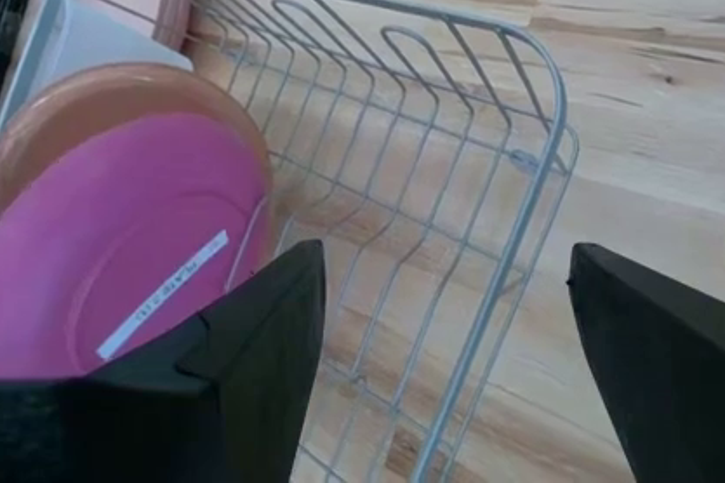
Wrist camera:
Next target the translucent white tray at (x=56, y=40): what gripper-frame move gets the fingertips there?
Left 23.1 cm, up 1.0 cm, forward 26.7 cm.

